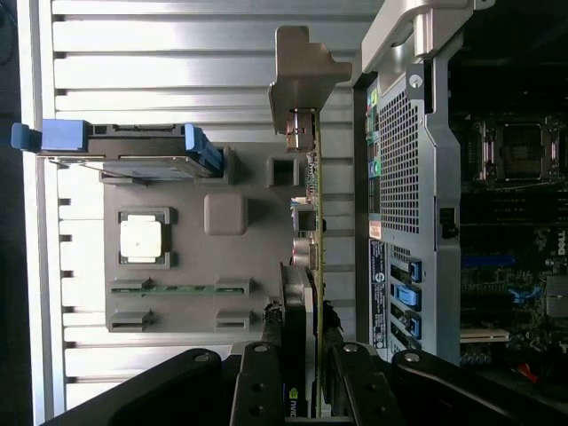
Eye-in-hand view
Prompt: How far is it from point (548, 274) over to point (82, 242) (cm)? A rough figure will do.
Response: approx. 52 centimeters

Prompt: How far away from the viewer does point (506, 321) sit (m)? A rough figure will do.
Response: approx. 0.38 meters

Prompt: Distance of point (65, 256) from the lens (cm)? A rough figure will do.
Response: approx. 38 centimeters

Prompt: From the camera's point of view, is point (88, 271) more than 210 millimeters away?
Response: yes

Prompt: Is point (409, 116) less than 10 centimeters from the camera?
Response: no

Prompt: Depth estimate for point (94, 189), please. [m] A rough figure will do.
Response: approx. 0.38 meters

